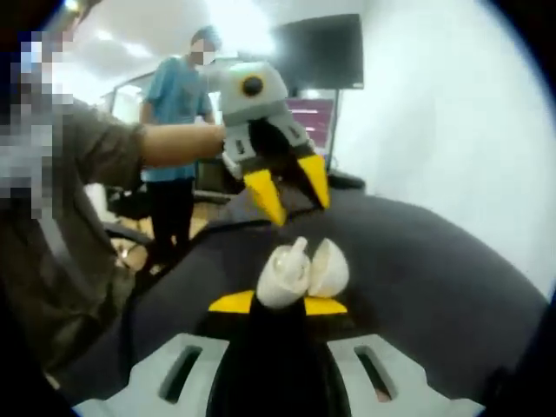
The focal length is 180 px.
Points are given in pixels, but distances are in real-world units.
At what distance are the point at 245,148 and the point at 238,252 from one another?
0.339 ft

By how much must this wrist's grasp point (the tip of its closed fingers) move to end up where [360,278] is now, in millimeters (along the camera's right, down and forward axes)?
(66, 10, 25)

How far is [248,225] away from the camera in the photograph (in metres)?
0.247

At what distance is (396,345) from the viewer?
0.076 meters

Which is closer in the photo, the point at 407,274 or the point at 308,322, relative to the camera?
the point at 308,322

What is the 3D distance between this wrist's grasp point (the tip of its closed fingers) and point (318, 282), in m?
0.044

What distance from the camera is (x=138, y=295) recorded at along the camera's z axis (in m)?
0.093

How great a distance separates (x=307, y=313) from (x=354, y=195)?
54.9 cm

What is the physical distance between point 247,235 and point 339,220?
0.566 feet

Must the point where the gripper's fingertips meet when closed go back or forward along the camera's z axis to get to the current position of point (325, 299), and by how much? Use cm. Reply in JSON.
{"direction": "back", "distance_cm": 3.5}

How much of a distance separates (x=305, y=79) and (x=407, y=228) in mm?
632

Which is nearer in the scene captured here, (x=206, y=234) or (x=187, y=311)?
(x=187, y=311)

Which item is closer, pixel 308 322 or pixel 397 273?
pixel 308 322

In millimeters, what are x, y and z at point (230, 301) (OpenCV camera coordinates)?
(-26, 50, 88)

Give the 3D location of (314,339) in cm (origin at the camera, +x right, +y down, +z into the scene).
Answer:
(1.5, 5.4, 6.1)

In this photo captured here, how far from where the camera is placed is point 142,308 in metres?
0.084

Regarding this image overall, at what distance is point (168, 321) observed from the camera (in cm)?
8.3

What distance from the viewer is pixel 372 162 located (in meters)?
1.172

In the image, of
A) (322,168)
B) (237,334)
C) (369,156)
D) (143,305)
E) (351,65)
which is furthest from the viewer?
(369,156)

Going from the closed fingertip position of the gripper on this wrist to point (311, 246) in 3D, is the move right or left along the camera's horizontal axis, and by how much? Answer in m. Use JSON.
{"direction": "right", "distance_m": 0.027}

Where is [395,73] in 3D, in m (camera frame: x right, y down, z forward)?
(0.721, -0.832, 0.720)

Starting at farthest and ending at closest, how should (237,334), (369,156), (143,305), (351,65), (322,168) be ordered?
(369,156)
(351,65)
(322,168)
(143,305)
(237,334)

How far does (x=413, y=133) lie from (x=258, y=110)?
894mm

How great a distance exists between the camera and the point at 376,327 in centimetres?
9.5

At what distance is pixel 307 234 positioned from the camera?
240mm

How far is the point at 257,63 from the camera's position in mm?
147

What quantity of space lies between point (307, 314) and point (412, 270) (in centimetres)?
16.6
